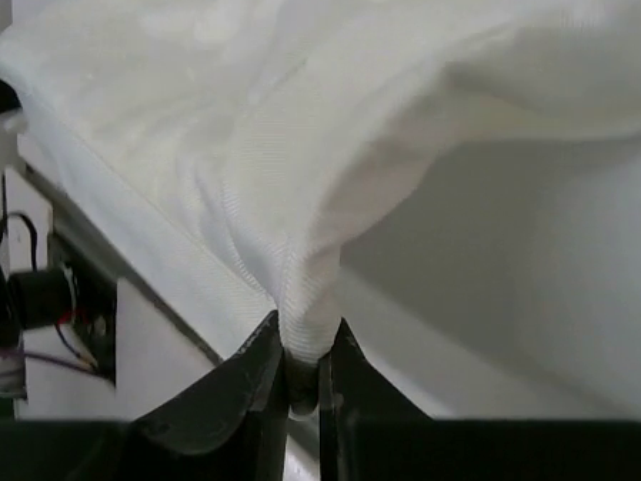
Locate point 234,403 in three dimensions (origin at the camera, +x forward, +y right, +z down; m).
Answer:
(0.084, -0.013, 0.025)

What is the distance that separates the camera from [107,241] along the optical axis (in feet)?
1.762

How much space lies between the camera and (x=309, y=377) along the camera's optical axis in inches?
4.59

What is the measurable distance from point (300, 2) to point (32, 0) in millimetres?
484

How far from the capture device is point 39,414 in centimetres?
81.0

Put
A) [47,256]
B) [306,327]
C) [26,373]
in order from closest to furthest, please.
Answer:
[306,327]
[47,256]
[26,373]

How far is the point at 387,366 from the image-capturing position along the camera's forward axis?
26.7cm

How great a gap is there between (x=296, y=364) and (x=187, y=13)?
0.964 ft

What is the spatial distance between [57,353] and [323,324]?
58.8 cm

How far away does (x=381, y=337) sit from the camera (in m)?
0.268

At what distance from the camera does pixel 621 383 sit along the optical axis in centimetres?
18.3

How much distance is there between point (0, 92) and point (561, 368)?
1.139 feet

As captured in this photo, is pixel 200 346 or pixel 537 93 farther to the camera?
pixel 200 346

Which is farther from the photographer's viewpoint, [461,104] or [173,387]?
[173,387]

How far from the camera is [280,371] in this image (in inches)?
4.13

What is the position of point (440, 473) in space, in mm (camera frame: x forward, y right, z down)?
(32, 7, 14)

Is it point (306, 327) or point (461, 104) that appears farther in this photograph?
point (461, 104)

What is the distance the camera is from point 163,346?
0.456 m

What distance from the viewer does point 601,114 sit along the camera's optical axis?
178 millimetres

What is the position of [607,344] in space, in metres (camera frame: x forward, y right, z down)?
(0.186, 0.098, 0.035)

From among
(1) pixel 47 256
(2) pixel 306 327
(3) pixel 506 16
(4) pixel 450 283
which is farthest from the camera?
(1) pixel 47 256

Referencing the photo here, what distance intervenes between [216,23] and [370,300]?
0.190 metres

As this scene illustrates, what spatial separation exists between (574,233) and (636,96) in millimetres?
48
